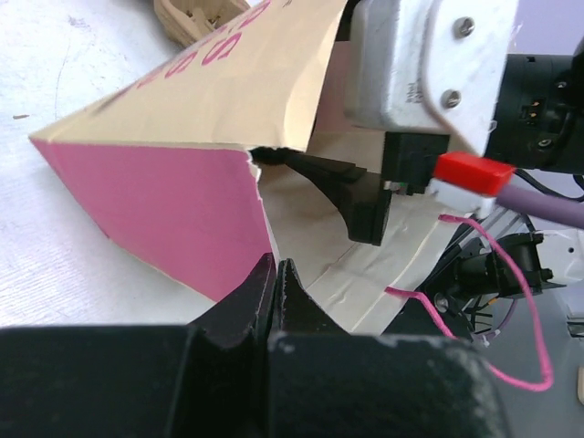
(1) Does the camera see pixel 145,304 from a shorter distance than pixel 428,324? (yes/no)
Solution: yes
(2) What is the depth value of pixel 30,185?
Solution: Pixel 30,185 appears at a camera distance of 31.4 centimeters.
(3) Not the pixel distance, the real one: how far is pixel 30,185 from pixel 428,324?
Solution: Measured in 3D, the distance from pixel 30,185 to pixel 428,324 is 51.2 centimeters.
